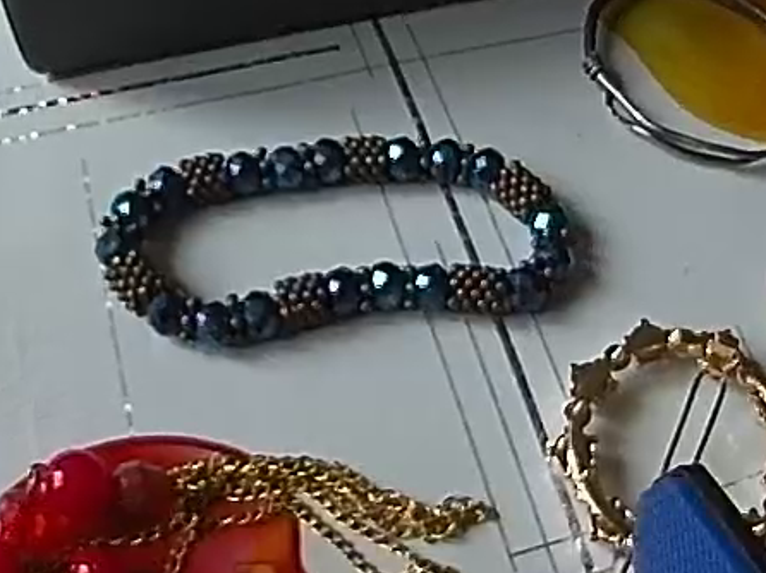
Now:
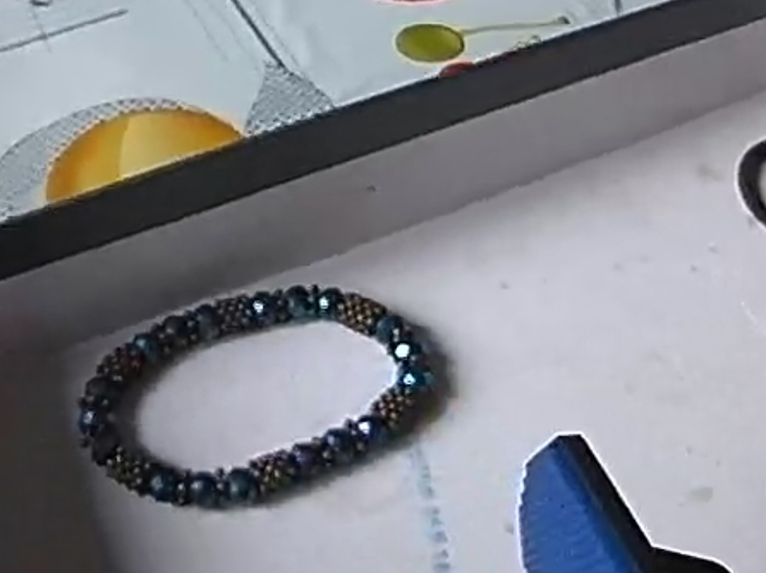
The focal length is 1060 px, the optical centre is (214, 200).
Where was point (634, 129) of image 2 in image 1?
out of view
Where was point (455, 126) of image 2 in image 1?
out of view
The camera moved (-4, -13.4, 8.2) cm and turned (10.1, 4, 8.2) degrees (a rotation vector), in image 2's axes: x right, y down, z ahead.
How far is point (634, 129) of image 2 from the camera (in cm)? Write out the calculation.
Same point in image 1: out of view, so can't triangulate
Depth ≈ 24.9 cm
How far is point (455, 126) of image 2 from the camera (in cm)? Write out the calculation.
Same point in image 1: out of view, so can't triangulate
Depth ≈ 22.6 cm
